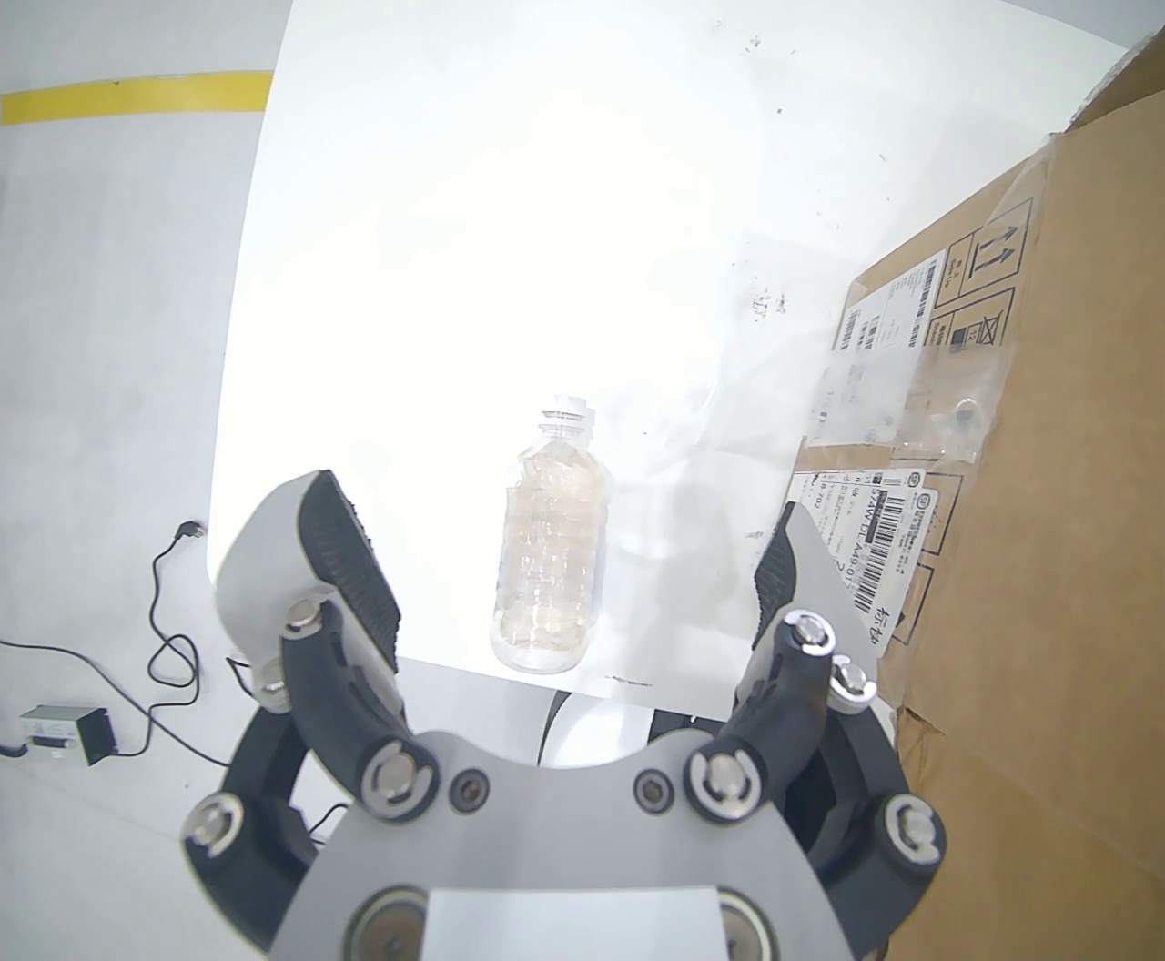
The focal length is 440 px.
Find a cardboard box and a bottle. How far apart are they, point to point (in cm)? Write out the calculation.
Cardboard box: pixel (1021, 669), depth ≈ 12.2 cm
Bottle: pixel (556, 505), depth ≈ 25.0 cm
Offset across the image ≈ 15.2 cm
Depth offset = 25.0 − 12.2 = 12.8 cm
Straight-line distance = √(offset across the image² + depth offset²) = √(15.2² + 12.8²) = 19.9 cm
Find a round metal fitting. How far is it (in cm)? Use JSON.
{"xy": [212, 825], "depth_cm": 6.0}
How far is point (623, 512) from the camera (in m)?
0.33
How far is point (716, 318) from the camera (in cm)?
31.1
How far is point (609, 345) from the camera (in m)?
0.32
